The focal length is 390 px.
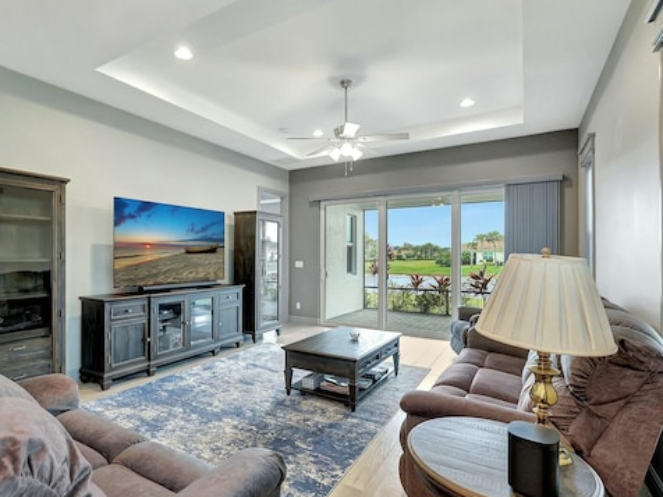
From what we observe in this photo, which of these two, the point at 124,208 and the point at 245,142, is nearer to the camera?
the point at 124,208

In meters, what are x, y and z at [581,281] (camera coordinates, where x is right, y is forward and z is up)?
(0.76, 1.28, -0.11)

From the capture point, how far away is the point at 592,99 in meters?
4.05

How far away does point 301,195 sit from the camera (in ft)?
23.0

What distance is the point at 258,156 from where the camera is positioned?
6103 millimetres

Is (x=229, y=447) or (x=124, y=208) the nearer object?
(x=229, y=447)

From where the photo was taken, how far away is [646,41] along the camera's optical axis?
7.91 feet

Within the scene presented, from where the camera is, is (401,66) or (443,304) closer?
(401,66)

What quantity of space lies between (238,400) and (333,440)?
1.00 metres

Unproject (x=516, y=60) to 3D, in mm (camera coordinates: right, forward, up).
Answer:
(1645, 3784, 1707)

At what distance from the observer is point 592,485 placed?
1285mm

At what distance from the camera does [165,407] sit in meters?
3.03

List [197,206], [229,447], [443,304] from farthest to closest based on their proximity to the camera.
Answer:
[443,304]
[197,206]
[229,447]

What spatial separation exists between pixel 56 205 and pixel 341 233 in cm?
459

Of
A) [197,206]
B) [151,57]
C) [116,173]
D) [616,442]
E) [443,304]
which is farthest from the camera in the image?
[443,304]

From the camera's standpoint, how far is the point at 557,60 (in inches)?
133

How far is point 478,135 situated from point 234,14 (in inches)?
145

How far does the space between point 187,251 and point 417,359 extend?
10.1ft

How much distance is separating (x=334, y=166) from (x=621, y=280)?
4595 mm

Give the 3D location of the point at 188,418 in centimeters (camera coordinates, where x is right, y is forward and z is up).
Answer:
(-112, 284, -132)

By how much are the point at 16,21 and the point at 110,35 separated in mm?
603

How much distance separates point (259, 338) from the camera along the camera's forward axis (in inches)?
216

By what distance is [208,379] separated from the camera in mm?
3719
